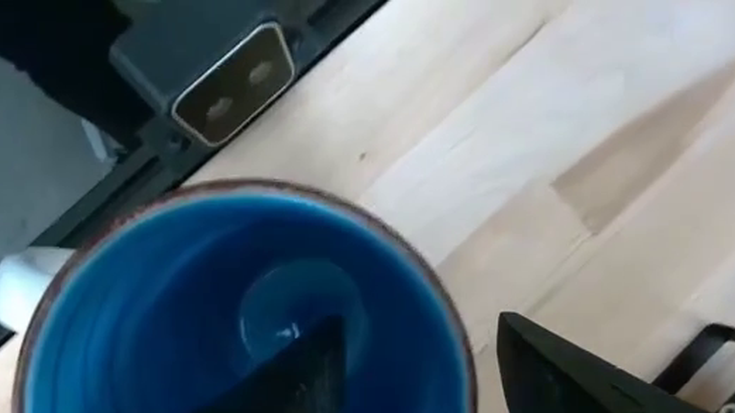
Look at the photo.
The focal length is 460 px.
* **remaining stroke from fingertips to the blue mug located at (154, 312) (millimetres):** 9
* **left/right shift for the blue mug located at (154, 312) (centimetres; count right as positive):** -6.9
